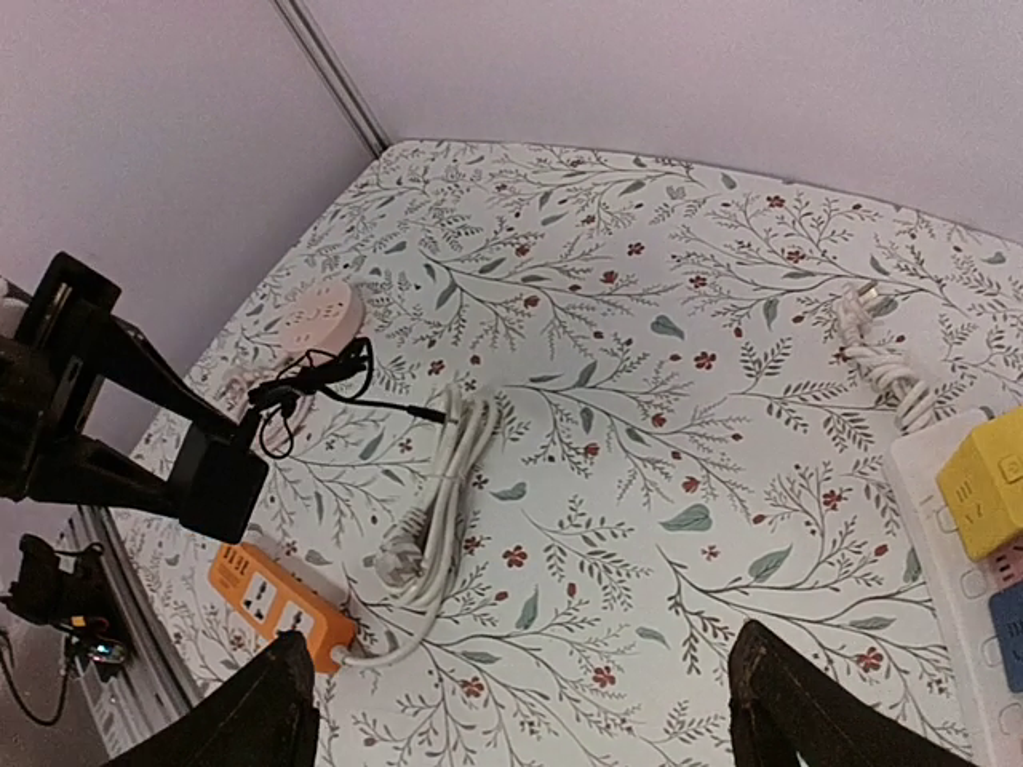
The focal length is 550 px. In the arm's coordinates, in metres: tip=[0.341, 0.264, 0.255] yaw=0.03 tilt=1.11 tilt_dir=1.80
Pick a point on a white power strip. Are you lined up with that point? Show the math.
White power strip: pixel (961, 587)
Spot straight below the gripper: (671, 696)
Gap right in the picture ≈ 0.179 m
Gap up in the picture ≈ 0.019 m
Picture right, in the arm's axes = (cos(yaw), sin(yaw)) = (cos(0.03), sin(0.03)) = (1.000, 0.030)
Picture up, in the arm's axes = (-sin(yaw), cos(yaw)) = (-0.030, 1.000)
Move = gap right × picture right + gap up × picture up = 0.179 × (1.000, 0.030) + 0.019 × (-0.030, 1.000) = (0.178, 0.024) m
Target = tip + move = (0.341, 0.264) + (0.178, 0.024) = (0.519, 0.288) m
Distance to move = √(0.178² + 0.024²) = 0.180 m
Lined up (within 0.02 m)? 0.180 ≥ 0.02, so no
